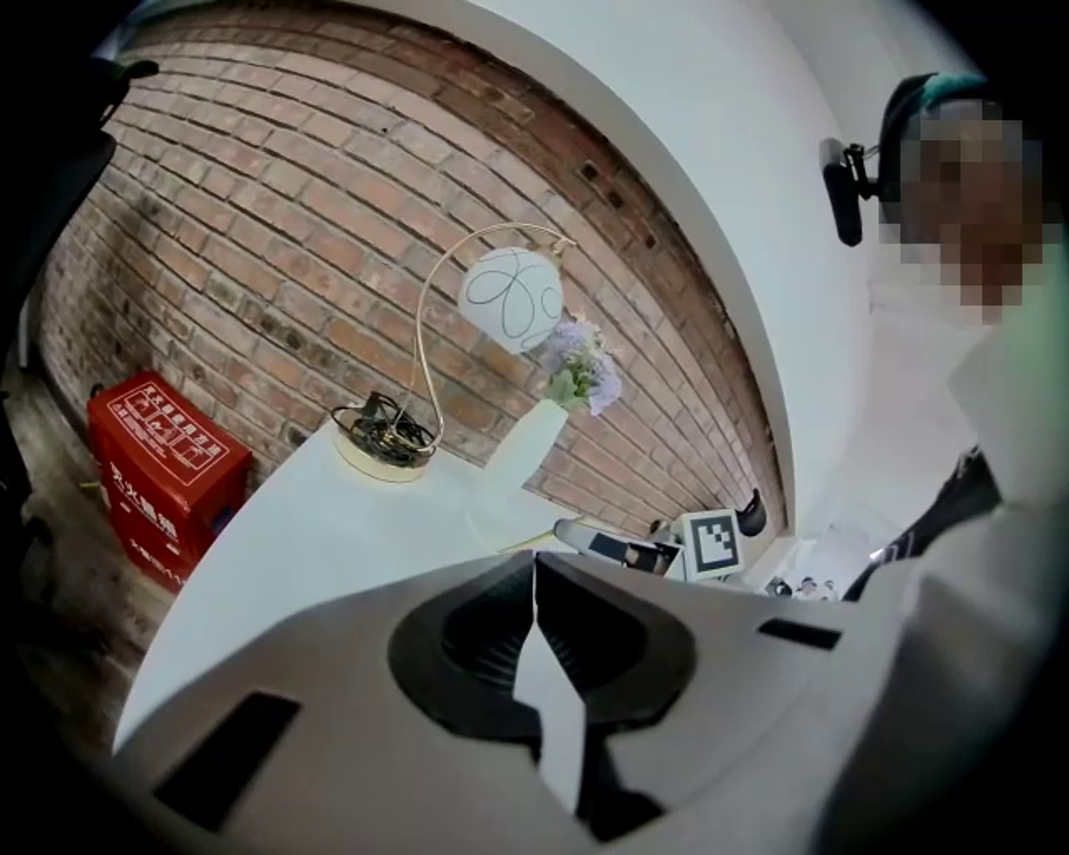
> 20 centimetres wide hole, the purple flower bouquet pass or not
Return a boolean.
true
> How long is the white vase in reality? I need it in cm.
19 centimetres
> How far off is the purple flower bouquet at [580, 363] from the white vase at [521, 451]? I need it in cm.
16 centimetres
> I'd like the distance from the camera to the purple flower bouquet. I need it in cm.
34 centimetres
